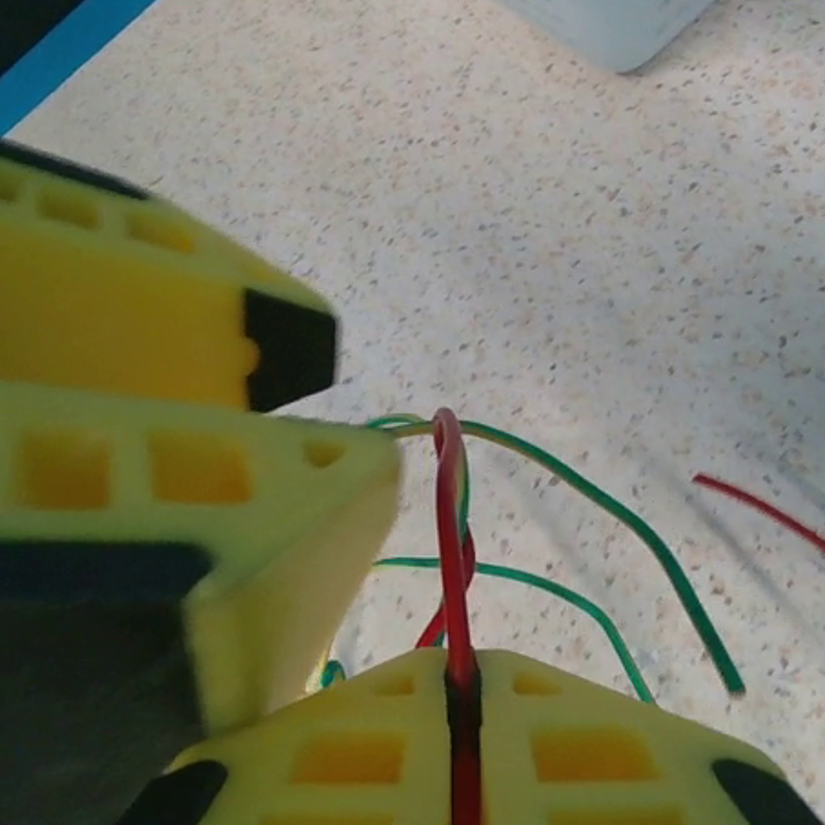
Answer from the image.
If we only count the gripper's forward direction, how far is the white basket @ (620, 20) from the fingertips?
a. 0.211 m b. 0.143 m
a

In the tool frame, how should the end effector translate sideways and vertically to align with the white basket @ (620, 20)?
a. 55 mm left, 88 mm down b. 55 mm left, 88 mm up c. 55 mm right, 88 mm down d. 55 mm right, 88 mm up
d

